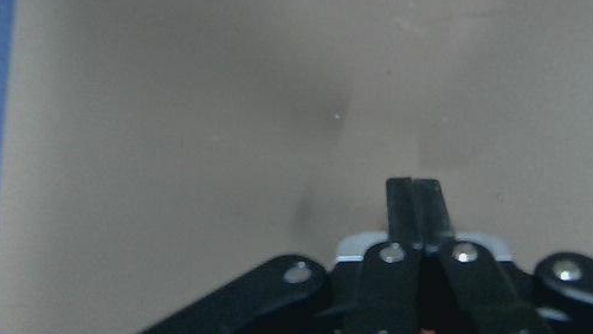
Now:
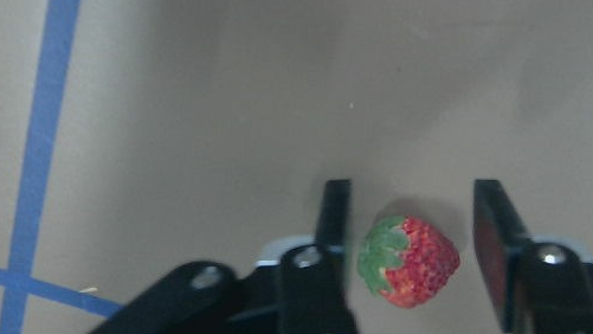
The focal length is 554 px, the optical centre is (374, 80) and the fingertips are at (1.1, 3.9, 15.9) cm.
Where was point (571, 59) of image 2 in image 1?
[581, 52]
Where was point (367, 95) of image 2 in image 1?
[355, 103]
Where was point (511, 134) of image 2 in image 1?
[519, 140]
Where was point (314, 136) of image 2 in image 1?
[297, 154]
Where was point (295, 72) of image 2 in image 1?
[271, 81]
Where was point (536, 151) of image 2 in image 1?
[547, 157]
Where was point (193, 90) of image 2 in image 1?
[154, 108]
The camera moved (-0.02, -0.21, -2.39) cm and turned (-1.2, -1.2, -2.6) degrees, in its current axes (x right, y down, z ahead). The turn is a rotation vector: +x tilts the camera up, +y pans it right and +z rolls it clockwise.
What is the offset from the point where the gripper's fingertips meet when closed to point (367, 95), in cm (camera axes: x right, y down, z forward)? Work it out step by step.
In image 1: (355, 103)
Lens distortion: small
Without the rotation = (355, 103) rotated by (1.2, 1.2, 2.6) degrees = (366, 91)
Parallax in y = 91 - 95 = -4 px, too small to triangulate
Depth by eye ~ 18.9 cm
Right of the camera = (x - centre x) * depth / focal length = (367 - 374) * 18.9 / 554 = -0.2 cm
Down from the camera = (y - centre y) * depth / focal length = (95 - 80) * 18.9 / 554 = 0.5 cm
Offset = (right, down, depth) - fingertips = (-0.2, 0.5, 18.9) - (1.1, 3.9, 15.9) = (-1.3, -3.4, 3.0) cm
Is that point where the fingertips would close? no
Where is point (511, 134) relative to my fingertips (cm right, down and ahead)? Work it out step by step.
In image 1: (519, 140)
Lens distortion: small
Without the rotation = (519, 140) rotated by (1.2, 1.2, 2.6) degrees = (529, 135)
Parallax in x = 529 - 511 = 18 px
Pixels from centre = 529 - 374 = 155 px
Depth = (focal length * move right - pixels from centre * move ahead) / parallax = (554 * (-0.02) - 155 * (-2.39)) / 18 = (-11.08 - (-370.45)) / 18 = 359.37 / 18 = 20.0 cm
Right of the camera = (x - centre x) * depth / focal length = (511 - 374) * 20.0 / 554 = 4.9 cm
Down from the camera = (y - centre y) * depth / focal length = (134 - 80) * 20.0 / 554 = 1.9 cm
Offset = (right, down, depth) - fingertips = (4.9, 1.9, 20.0) - (1.1, 3.9, 15.9) = (3.8, -2.0, 4.1) cm
Is that point where the fingertips would close? no
